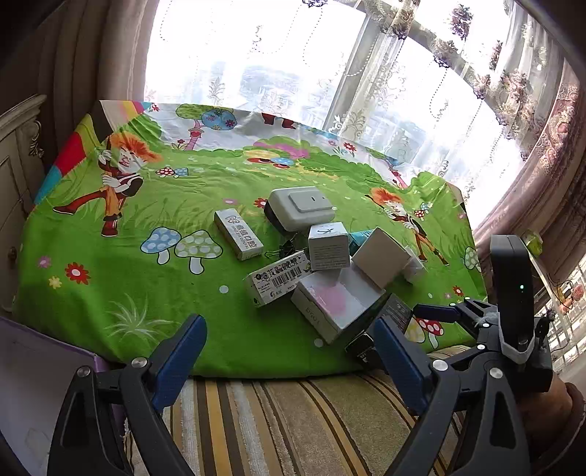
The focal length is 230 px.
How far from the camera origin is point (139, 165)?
0.34m

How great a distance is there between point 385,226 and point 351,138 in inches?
15.44

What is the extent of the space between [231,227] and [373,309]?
0.636 ft

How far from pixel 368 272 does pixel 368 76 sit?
2.118ft

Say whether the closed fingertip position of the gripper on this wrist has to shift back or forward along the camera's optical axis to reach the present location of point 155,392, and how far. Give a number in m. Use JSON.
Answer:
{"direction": "back", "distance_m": 0.072}

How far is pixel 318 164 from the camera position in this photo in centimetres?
53.2

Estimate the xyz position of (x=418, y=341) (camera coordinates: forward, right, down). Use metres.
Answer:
(0.247, 0.172, 0.118)

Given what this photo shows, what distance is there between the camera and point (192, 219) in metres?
0.29

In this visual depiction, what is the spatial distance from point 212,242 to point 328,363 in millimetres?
191

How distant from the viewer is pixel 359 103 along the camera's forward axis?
1.871ft

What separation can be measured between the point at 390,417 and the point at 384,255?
16.7 cm

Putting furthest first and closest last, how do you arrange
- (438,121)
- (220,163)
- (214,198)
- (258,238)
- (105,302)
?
(438,121) > (220,163) > (214,198) > (258,238) > (105,302)

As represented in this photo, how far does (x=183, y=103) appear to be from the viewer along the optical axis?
0.49 m

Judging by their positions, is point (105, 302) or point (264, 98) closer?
point (105, 302)

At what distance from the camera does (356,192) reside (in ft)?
1.61

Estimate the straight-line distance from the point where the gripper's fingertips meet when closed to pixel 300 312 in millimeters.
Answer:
109

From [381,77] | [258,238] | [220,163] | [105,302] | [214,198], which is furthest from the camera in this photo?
[381,77]

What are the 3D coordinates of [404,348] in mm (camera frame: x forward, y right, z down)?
(79, 48, 40)

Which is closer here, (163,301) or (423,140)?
(163,301)

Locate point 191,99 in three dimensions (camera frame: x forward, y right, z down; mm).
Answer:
(493, -280, -440)

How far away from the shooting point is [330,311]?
0.672 ft

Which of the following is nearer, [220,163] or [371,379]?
[371,379]

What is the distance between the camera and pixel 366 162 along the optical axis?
618 mm

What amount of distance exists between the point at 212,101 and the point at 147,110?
19.6 cm

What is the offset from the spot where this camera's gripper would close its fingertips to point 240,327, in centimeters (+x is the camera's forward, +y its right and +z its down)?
(7.5, -4.7, 3.7)

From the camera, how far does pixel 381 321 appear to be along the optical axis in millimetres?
103

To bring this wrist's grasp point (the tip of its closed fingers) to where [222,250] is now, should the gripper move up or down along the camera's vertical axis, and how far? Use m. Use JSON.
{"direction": "up", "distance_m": 0.037}
